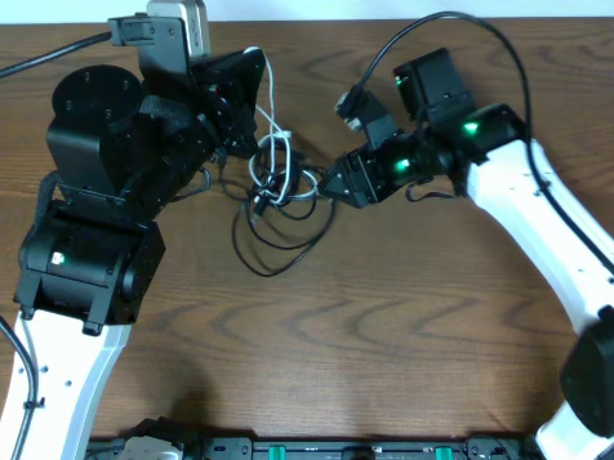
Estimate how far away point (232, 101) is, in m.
0.458
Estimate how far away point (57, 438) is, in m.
0.385
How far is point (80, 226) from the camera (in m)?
0.415
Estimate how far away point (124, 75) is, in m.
0.390
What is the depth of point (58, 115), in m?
0.370
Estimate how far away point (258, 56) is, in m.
0.535
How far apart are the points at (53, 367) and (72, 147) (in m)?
0.146
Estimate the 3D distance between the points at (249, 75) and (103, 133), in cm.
21.5
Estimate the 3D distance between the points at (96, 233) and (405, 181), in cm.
38.4
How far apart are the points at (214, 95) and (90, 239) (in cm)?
14.5
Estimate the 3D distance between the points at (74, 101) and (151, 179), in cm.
8.6
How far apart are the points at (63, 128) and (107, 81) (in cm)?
4.6
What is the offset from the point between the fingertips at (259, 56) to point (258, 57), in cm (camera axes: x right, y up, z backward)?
0.0, -0.5, 1.2
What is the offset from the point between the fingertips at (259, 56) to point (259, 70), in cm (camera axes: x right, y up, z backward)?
0.1, -1.5, 0.7
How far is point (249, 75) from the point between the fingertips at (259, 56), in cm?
2.0
